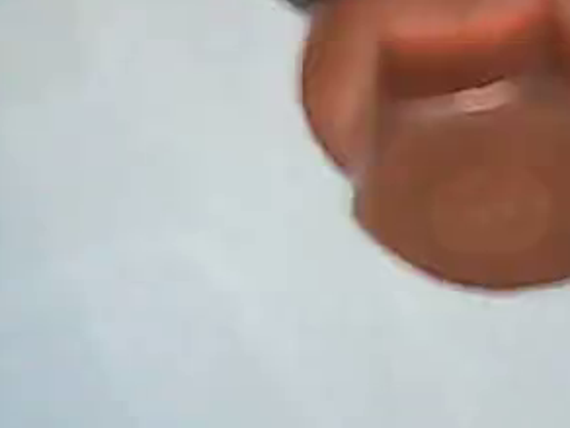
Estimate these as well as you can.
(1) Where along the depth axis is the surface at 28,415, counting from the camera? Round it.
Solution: About 25 centimeters
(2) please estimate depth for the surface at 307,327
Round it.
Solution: About 24 centimeters
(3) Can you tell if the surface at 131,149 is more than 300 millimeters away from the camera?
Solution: No
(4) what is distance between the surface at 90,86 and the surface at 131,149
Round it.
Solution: About 2 centimeters
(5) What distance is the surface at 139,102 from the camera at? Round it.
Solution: About 23 centimeters
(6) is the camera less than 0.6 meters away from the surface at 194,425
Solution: Yes
